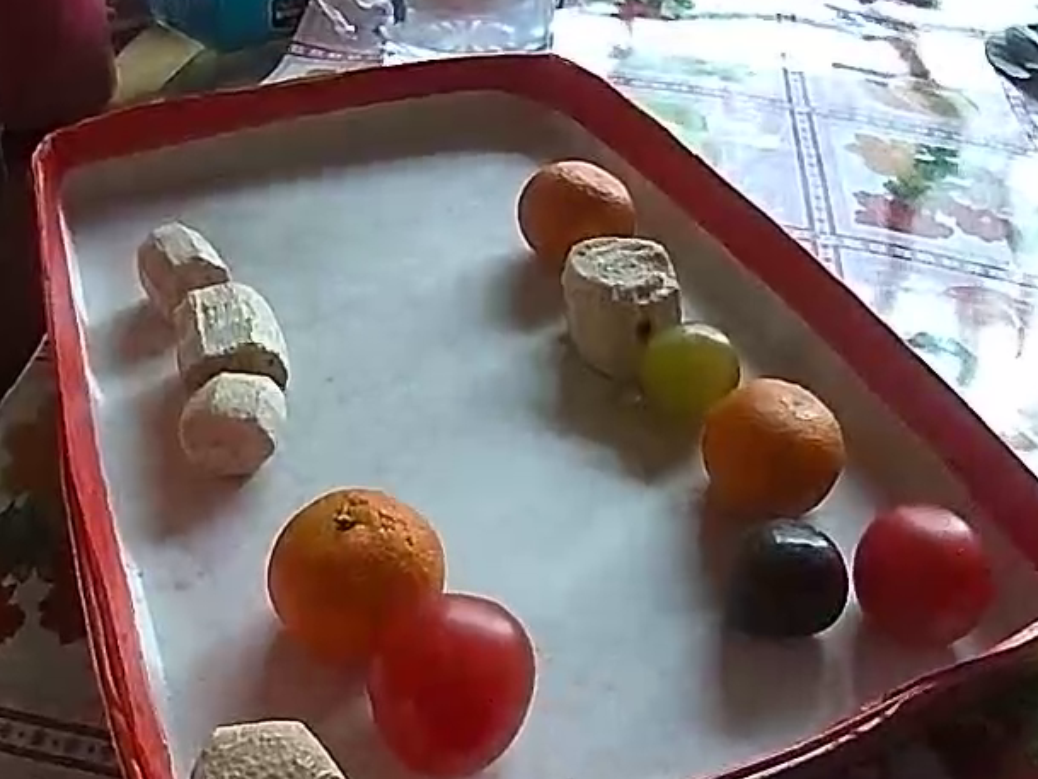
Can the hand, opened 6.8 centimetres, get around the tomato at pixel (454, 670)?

Yes

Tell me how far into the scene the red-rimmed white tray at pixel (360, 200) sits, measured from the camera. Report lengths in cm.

35.5 centimetres

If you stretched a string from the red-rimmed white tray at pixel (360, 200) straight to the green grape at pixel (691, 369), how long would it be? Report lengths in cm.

15.0 centimetres

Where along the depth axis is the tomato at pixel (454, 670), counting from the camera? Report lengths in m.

0.187 metres

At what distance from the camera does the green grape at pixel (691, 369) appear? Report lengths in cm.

25.8 centimetres

